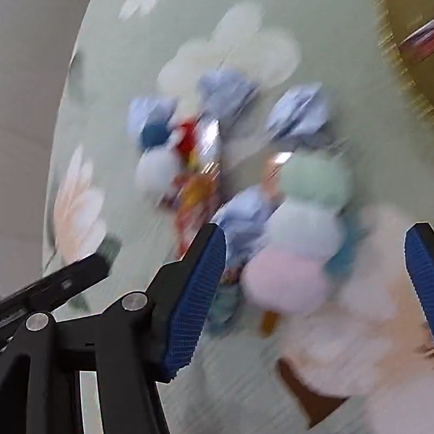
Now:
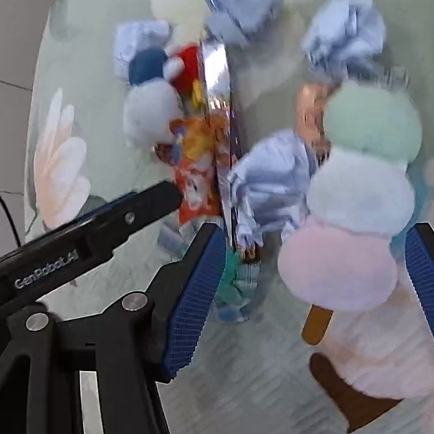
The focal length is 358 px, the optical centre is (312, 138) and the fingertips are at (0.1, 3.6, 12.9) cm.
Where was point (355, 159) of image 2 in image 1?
[298, 204]
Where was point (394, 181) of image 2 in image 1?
[326, 220]
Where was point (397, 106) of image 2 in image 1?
[329, 168]
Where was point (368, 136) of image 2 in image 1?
[307, 188]
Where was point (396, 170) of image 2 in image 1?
[328, 213]
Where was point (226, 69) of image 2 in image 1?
[218, 137]
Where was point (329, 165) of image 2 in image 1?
[280, 208]
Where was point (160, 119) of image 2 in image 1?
[166, 177]
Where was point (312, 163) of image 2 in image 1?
[271, 207]
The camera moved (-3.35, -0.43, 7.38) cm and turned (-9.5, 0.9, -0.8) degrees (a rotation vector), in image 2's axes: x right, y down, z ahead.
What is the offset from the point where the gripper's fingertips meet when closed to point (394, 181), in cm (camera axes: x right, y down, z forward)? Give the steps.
In image 1: (326, 220)
Lens distortion: small
Without the rotation = (326, 220) rotated by (9.5, -0.9, 0.8) degrees = (319, 159)
Shift in x = 319 - 394 = -75 px
Pixels from centre = 319 - 312 = 7 px
Depth = (focal length * move right - pixels from centre * move ahead) / shift = (358 * (-3.35) - 7 * 7.38) / (-75) = (-1199.3 - 51.66) / (-75) = -1250.96 / (-75) = 16.7 cm
Right of the camera = (x - centre x) * depth / focal length = (394 - 312) * 16.7 / 358 = 3.8 cm
Down from the camera = (y - centre y) * depth / focal length = (181 - 138) * 16.7 / 358 = 2.0 cm
Offset = (right, down, depth) - fingertips = (3.8, 2.0, 16.7) - (0.1, 3.6, 12.9) = (3.7, -1.6, 3.8) cm
If I closed now, would that point be between the fingertips? no
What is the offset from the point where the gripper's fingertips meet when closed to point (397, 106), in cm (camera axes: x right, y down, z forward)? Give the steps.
In image 1: (329, 168)
Lens distortion: small
Without the rotation = (329, 168) rotated by (9.5, -0.9, 0.8) degrees = (323, 109)
Shift in x = 323 - 397 = -74 px
Pixels from centre = 323 - 312 = 11 px
Depth = (focal length * move right - pixels from centre * move ahead) / shift = (358 * (-3.35) - 11 * 7.38) / (-74) = (-1199.3 - 81.18) / (-74) = -1280.48 / (-74) = 17.3 cm
Right of the camera = (x - centre x) * depth / focal length = (397 - 312) * 17.3 / 358 = 4.1 cm
Down from the camera = (y - centre y) * depth / focal length = (106 - 138) * 17.3 / 358 = -1.5 cm
Offset = (right, down, depth) - fingertips = (4.1, -1.5, 17.3) - (0.1, 3.6, 12.9) = (4.0, -5.1, 4.4) cm
If I closed now, would that point be between the fingertips? no
